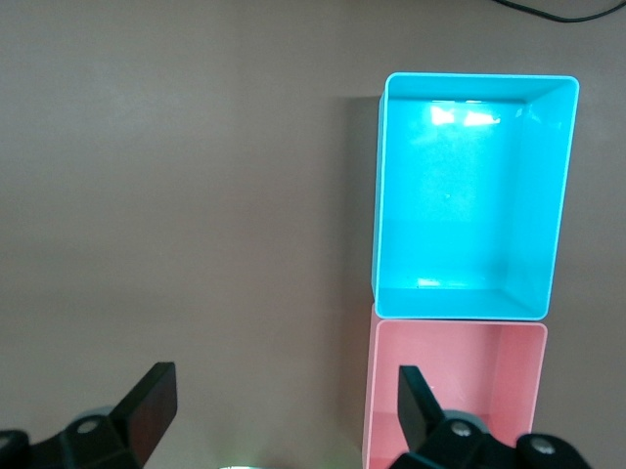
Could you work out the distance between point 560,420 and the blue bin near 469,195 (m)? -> Close to 0.44 metres.
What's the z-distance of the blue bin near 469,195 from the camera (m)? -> Close to 0.59 metres.
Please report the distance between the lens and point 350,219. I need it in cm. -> I'd say 59 centimetres.
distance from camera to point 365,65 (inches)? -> The camera is 22 inches from point 365,65.
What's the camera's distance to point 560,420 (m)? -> Roughly 0.66 metres from the viewpoint.
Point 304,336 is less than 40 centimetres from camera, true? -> no
